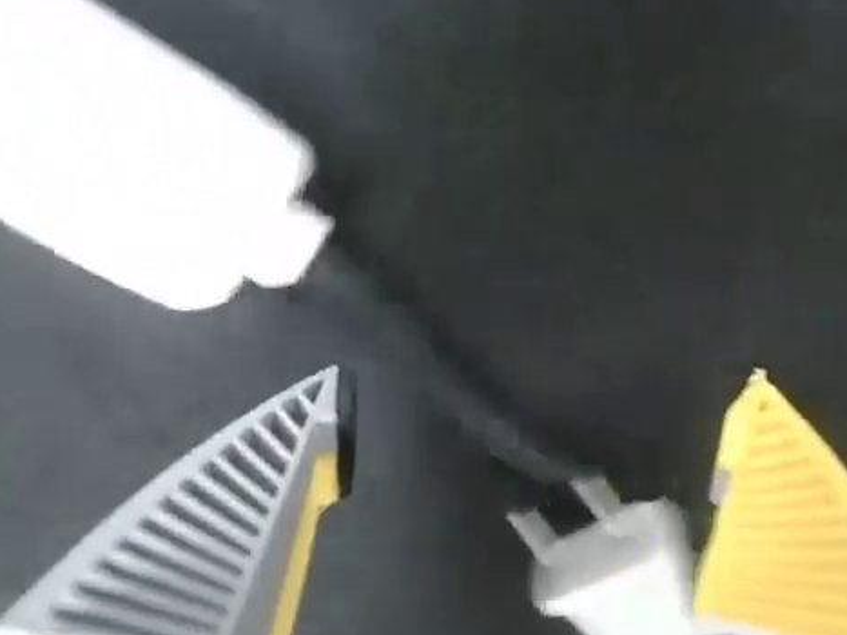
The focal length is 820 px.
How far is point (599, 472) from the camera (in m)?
0.148
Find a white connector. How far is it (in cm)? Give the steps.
Position in the image: (613, 577)
Endpoints: (535, 605), (689, 558)
Span in pixels = sqrt((689 - 535)**2 + (605 - 558)**2) = 161 px
Real span ~ 2.6 cm
Distance = focal length * real span / span in pixels = 820 * 2.6 / 161 = 13.2 cm
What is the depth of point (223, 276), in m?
0.123
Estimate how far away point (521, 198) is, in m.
0.139
